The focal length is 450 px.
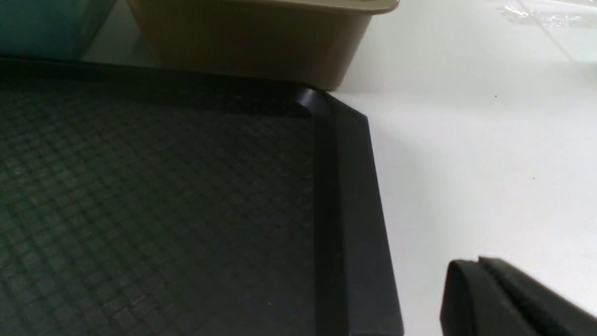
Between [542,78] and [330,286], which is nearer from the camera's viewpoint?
[330,286]

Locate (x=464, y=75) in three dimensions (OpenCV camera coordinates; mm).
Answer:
(165, -92, 442)

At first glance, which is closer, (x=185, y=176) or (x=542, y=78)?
(x=185, y=176)

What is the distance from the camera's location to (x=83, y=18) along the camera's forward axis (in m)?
0.391

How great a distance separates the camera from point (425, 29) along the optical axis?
51.7cm

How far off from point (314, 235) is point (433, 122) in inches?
6.56

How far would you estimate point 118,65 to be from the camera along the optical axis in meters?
0.383

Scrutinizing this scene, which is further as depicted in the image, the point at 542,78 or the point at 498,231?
the point at 542,78

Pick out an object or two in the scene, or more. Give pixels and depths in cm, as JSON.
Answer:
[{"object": "white table", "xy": [481, 140], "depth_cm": 36.3}]

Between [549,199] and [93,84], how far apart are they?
368mm

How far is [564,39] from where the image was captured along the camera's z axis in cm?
52.4

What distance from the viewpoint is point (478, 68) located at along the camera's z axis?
1.493ft

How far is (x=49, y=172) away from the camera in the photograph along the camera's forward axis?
30.2 centimetres

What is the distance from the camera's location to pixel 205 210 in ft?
0.943

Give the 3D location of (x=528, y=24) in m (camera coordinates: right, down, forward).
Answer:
(0.284, -0.176, 0.549)

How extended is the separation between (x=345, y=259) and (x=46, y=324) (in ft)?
0.497

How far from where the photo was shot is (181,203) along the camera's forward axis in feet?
0.952

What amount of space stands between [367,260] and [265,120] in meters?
0.175
